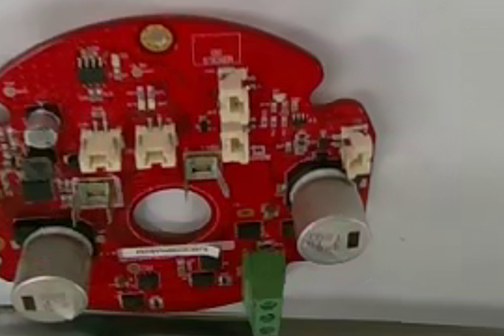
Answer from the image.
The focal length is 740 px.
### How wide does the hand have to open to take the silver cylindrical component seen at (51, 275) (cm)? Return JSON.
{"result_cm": 1.5}

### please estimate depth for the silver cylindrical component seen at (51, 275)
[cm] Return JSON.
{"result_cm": 15.5}

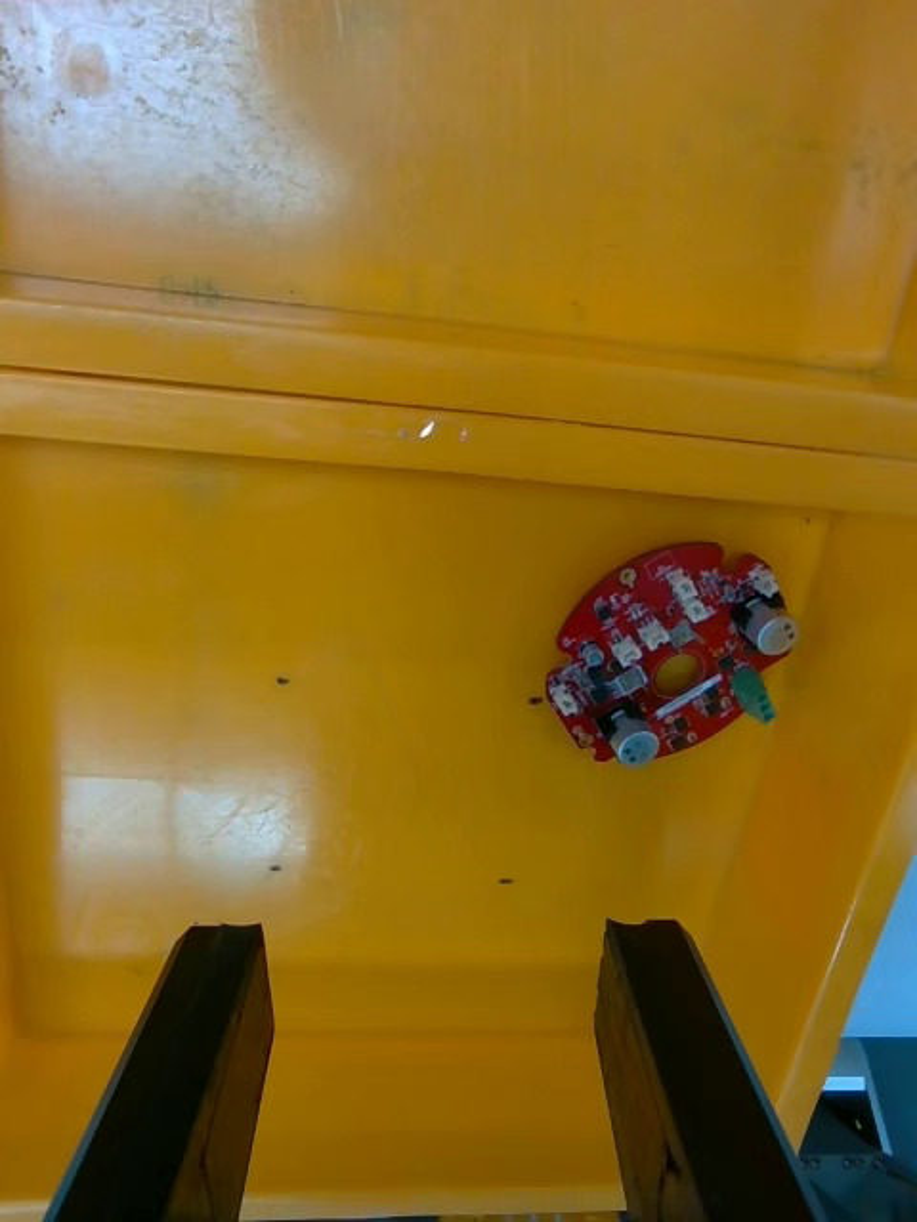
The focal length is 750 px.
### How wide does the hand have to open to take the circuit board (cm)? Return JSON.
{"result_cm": 8.7}

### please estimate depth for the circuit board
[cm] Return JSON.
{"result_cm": 26.9}

